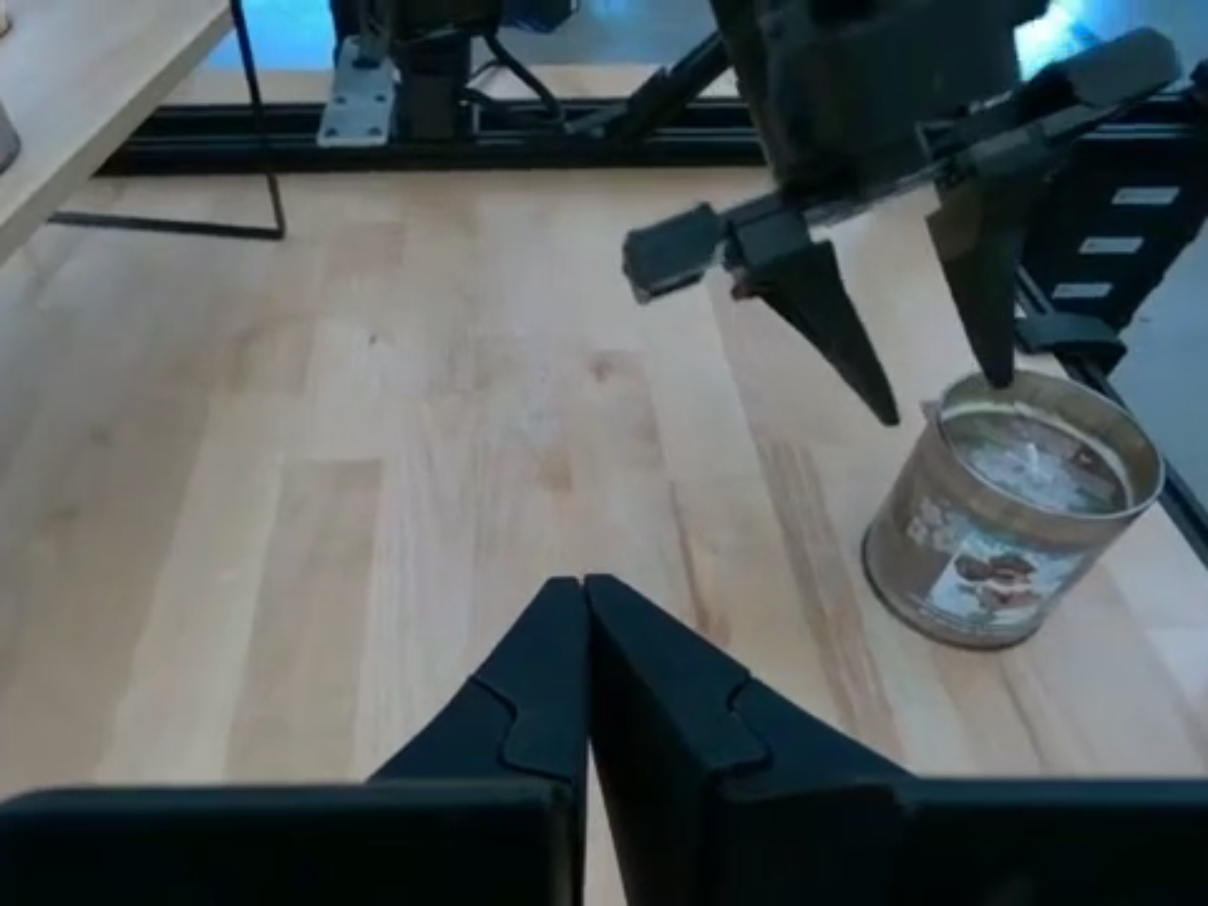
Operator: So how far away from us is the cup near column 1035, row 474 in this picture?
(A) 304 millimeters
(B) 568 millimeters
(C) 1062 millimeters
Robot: A
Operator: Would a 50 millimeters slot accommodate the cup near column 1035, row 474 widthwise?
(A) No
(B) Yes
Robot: A
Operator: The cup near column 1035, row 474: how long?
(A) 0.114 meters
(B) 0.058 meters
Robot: A
